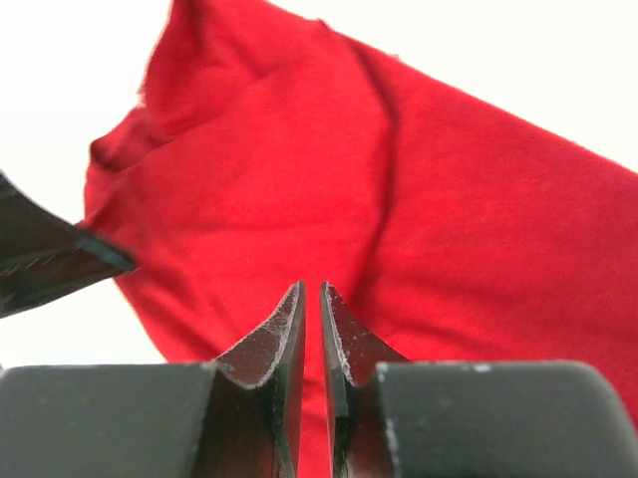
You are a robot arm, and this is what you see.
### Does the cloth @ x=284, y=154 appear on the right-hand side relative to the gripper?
nope

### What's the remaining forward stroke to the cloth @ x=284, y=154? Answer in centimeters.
Looks like 10.4 centimeters.

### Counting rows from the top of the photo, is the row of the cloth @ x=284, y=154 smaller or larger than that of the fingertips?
The row number is smaller for the cloth @ x=284, y=154.

